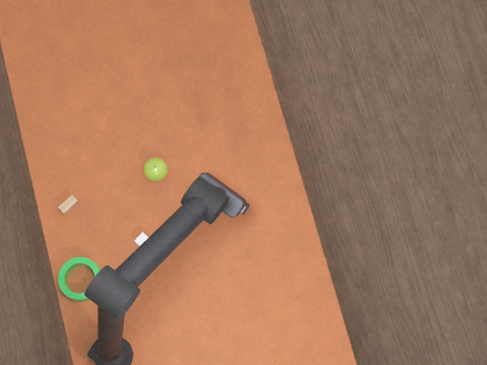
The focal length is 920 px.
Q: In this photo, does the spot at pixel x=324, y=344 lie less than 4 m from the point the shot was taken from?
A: Yes.
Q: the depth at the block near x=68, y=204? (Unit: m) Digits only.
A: 2.3
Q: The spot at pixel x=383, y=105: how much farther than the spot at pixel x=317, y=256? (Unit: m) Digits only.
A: 0.9
